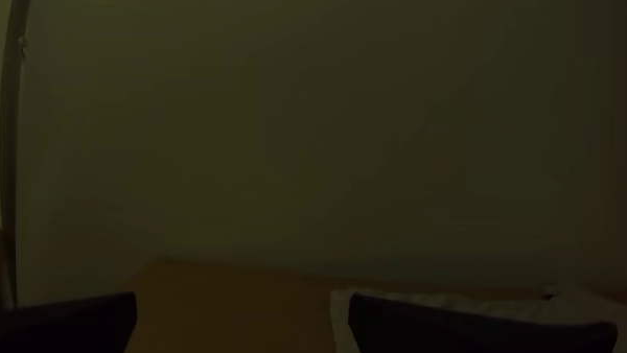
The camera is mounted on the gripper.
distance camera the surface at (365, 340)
Estimated at 9.8 centimetres.
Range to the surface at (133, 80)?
About 55.1 centimetres.
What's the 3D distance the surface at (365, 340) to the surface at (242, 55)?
Just about 53.2 centimetres.
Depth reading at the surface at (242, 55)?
55.4 centimetres.
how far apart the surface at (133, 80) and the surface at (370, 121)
Estimated: 40.2 centimetres.
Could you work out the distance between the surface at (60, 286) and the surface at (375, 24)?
Somewhere around 78.3 centimetres.
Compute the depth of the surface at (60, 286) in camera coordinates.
Estimated at 58.4 centimetres.
